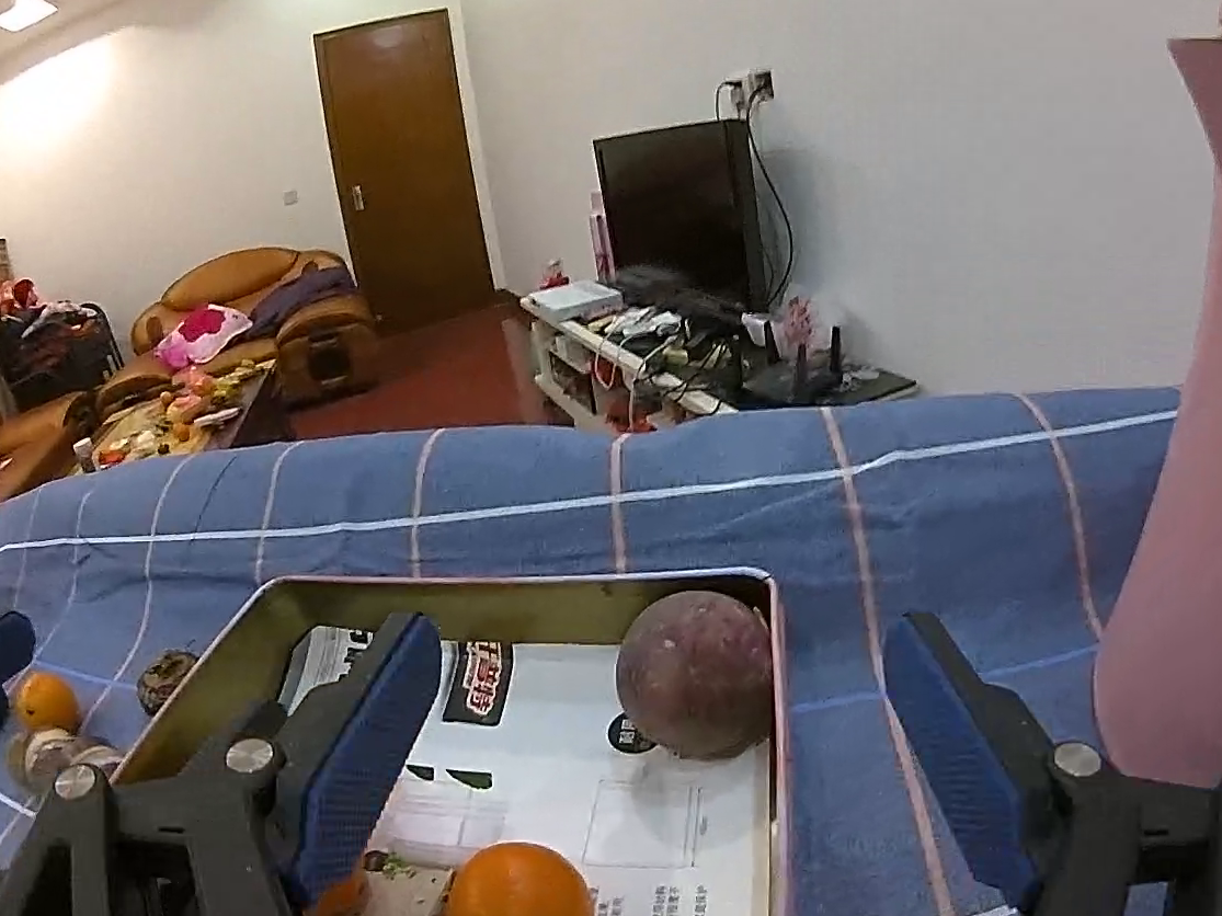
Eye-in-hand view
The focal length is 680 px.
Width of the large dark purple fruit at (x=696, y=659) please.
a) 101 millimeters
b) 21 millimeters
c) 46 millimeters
c) 46 millimeters
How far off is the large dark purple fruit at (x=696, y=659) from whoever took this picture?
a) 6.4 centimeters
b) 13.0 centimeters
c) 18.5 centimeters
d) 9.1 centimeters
c) 18.5 centimeters
